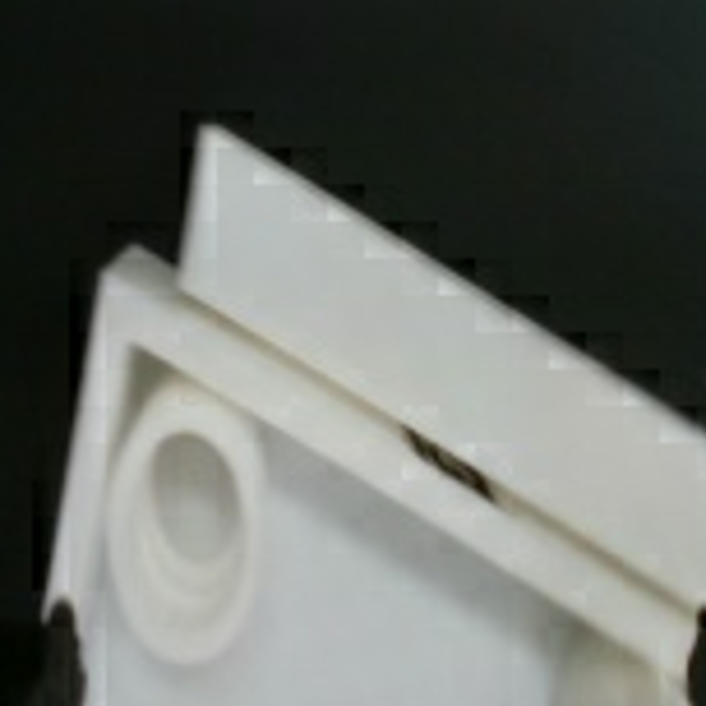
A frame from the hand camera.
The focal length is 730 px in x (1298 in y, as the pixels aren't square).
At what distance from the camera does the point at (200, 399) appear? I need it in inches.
6.1 inches
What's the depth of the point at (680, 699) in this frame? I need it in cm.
17.6 centimetres
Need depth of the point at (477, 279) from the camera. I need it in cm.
18.9 centimetres
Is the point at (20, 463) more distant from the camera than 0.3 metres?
no
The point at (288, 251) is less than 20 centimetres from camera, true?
yes
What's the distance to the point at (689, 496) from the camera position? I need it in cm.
16.9 centimetres
